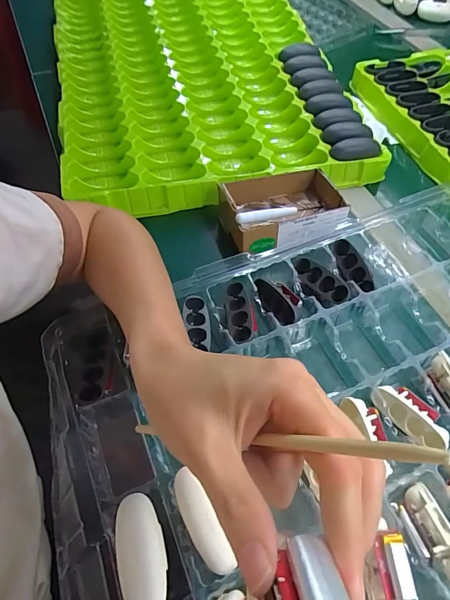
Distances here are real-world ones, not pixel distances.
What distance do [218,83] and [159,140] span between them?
0.449 feet

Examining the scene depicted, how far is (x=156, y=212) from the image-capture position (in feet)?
1.383

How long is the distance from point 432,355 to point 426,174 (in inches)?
11.93

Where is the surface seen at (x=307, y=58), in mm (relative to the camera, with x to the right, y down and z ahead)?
(117, -339, 537)

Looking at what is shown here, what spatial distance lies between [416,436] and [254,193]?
0.302 meters

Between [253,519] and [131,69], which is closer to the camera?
[253,519]

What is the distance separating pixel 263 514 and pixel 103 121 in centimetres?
53.7

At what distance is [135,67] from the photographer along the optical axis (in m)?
0.589

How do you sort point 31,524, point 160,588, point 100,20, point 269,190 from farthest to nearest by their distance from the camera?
point 100,20 → point 269,190 → point 31,524 → point 160,588

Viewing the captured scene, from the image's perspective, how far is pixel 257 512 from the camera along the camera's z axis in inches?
4.50

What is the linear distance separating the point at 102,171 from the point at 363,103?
15.92 inches

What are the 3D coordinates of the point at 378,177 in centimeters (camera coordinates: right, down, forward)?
(19.6, -15.4, 46.8)

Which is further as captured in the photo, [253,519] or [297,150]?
[297,150]

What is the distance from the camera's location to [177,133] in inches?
19.59

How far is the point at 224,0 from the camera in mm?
674

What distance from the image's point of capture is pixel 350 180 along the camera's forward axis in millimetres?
458

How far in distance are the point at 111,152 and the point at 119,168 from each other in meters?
0.042

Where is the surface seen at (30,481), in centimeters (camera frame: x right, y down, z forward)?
(-15.0, 14.1, 28.6)

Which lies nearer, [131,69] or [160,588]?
[160,588]

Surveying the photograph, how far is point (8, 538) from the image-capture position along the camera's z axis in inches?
10.48

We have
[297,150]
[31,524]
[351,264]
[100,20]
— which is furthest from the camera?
[100,20]

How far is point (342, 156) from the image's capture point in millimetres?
453

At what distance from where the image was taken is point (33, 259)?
25.8 centimetres
